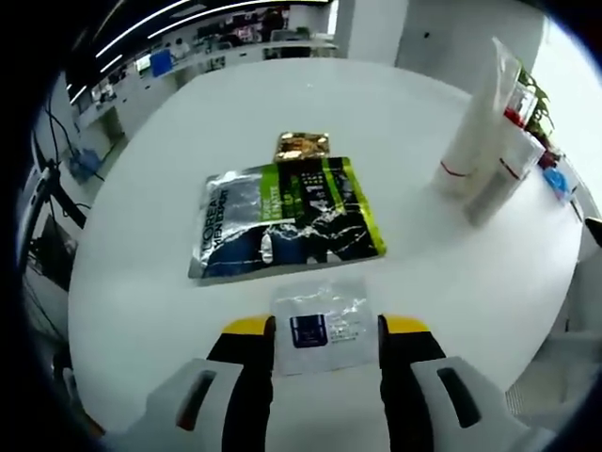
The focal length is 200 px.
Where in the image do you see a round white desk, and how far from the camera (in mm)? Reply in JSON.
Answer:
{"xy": [169, 282], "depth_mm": 126}

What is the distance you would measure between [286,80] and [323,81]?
9.3 centimetres

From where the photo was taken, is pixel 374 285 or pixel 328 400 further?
pixel 374 285

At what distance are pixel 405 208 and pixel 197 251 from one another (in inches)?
7.63

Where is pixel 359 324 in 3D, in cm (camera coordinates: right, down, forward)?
(2.7, 6.3, 12.4)

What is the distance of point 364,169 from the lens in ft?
0.682

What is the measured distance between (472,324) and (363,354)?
0.104 m

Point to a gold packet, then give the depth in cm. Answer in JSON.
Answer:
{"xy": [301, 146], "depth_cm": 22.1}

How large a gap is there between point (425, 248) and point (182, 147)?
0.337 m

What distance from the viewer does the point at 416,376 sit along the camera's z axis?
0.051m

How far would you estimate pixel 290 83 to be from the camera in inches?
14.91

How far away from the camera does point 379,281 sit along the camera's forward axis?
0.465 feet

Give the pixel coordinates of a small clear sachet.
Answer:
(320,323)

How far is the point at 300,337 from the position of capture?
117 mm

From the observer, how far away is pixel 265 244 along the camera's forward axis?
0.490ft

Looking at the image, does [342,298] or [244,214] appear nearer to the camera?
[342,298]

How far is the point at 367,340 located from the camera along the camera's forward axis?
118 millimetres

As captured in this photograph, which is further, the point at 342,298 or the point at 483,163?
the point at 483,163

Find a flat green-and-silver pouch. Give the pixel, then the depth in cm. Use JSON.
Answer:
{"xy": [282, 218], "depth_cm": 16.2}

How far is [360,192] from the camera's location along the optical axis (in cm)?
18.6

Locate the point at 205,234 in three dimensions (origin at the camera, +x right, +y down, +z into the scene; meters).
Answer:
(-0.098, 0.002, 0.151)
